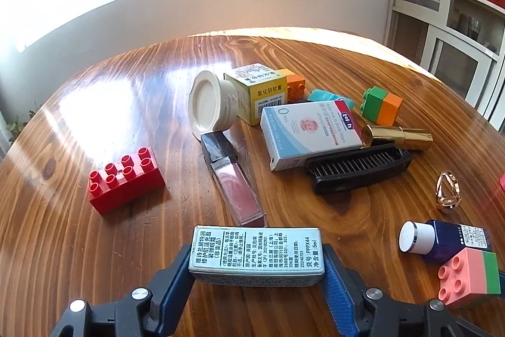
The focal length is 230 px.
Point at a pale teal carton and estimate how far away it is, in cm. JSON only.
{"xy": [255, 254], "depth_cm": 10.2}
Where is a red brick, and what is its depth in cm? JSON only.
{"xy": [126, 180], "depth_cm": 15.6}
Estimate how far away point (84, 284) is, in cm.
11.9
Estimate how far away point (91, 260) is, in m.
0.13
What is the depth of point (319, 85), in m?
0.29
